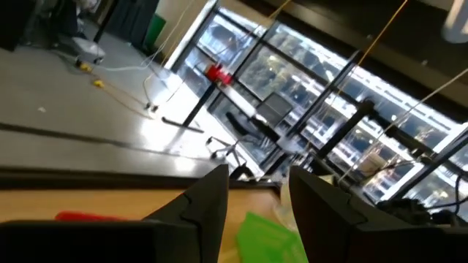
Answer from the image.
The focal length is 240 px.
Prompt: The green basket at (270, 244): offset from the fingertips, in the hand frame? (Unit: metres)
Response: right: 0.061 m; down: 0.326 m; forward: 0.284 m

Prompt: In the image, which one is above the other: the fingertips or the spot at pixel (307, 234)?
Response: the fingertips

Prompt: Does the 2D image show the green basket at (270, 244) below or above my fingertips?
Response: below

